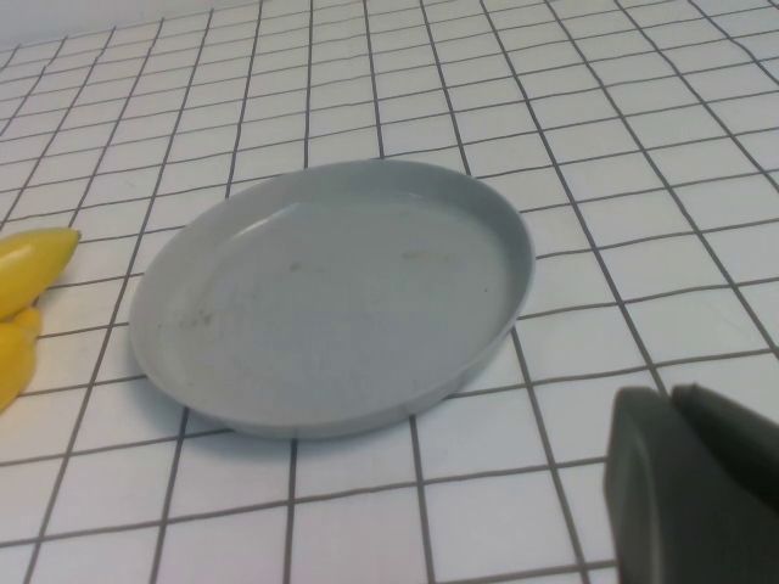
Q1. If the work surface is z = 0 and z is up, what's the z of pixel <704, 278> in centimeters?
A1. 0 centimeters

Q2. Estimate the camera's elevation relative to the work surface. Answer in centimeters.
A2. 23 centimeters

